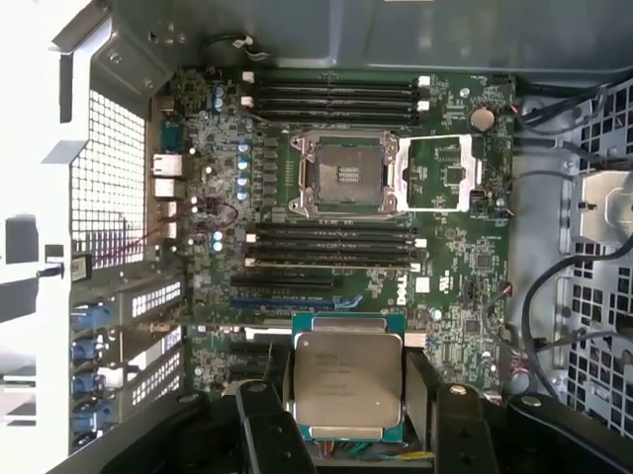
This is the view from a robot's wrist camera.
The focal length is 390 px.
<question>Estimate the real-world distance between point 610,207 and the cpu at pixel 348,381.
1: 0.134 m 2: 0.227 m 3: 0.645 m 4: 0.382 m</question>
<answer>2</answer>
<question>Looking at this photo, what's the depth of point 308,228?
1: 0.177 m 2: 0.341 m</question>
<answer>2</answer>
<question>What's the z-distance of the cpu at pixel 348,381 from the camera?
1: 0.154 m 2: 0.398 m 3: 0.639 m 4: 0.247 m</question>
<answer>1</answer>
